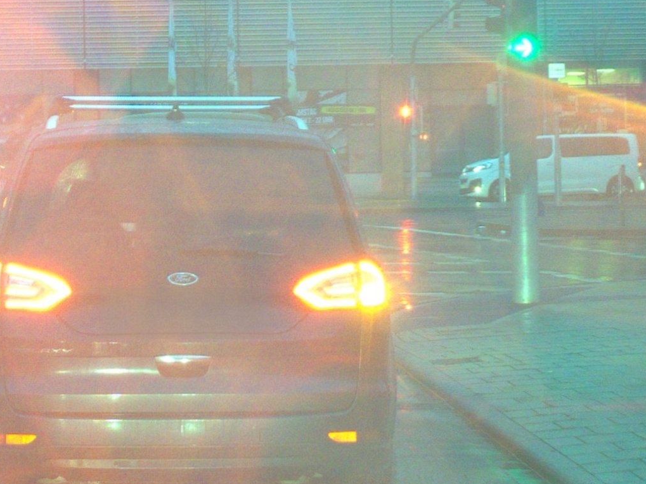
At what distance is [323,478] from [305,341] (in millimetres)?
521

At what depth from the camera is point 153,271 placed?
8.21m

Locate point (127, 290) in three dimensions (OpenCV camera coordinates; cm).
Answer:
(-74, 18, 824)

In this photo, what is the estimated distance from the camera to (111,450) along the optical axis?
828cm

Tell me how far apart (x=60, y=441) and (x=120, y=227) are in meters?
0.84

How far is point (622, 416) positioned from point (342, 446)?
15.4 ft

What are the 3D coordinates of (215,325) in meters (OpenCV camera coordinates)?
(-0.41, 0.32, 8.26)

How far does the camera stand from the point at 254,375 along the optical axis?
8369 mm

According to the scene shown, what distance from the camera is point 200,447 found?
26.8ft

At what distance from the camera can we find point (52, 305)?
27.1ft

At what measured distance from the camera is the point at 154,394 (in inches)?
322

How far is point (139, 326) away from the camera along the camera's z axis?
8.17 meters

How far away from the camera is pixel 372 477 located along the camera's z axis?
8.32m

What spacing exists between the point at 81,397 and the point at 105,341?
0.23 metres

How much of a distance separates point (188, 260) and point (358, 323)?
699 millimetres

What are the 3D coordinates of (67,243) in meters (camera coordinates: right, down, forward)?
(-0.97, 0.01, 8.22)

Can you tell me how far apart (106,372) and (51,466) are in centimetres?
43

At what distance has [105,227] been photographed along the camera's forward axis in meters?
8.24
